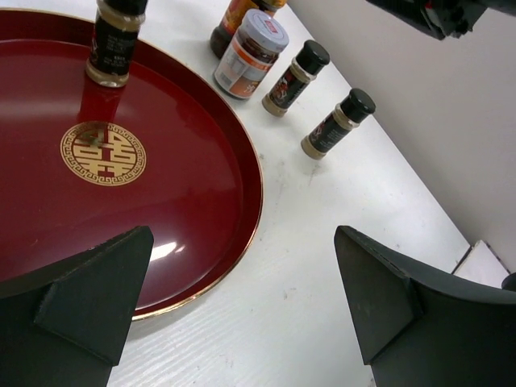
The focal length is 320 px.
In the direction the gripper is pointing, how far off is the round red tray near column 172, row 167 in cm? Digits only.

13.7

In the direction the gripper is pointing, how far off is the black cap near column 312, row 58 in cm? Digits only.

29.7

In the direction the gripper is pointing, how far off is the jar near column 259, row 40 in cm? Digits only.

28.6

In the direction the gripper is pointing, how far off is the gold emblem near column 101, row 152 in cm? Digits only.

12.3

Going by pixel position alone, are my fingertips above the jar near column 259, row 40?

no

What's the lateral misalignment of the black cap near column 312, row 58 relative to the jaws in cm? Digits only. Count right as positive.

+7.9

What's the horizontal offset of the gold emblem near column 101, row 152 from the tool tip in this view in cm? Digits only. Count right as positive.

-12.8

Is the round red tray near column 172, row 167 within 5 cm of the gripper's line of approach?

no

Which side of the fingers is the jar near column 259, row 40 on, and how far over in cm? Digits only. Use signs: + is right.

+1.3

